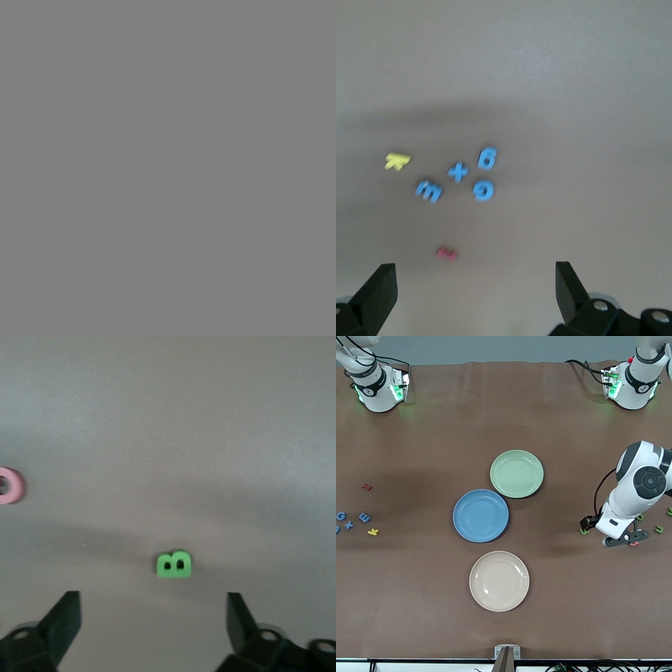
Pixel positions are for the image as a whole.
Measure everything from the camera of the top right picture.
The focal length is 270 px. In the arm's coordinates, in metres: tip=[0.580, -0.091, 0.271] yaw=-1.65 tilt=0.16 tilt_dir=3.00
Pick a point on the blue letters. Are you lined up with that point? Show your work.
Blue letters: pixel (458, 171)
Going straight down, the gripper lands at: (486, 158)
Offset right in the image ≈ -0.046 m
Offset up in the image ≈ -0.020 m
Image right, in the arm's axes = (cos(yaw), sin(yaw)) = (cos(-1.65), sin(-1.65)) = (-0.079, -0.997)
Image up, in the arm's axes = (-sin(yaw), cos(yaw)) = (0.997, -0.079)
Move = offset right * image right + offset up * image up = -0.046 * (-0.079, -0.997) + (-0.020) * (0.997, -0.079) = (-0.016, 0.047) m
Target = tip + move = (0.580, -0.091) + (-0.016, 0.047) = (0.564, -0.044) m
Distance to move = sqrt((-0.016)^2 + 0.047^2) = 0.050 m
Lined up (within 0.02 m)? 0.050 >= 0.02, so no
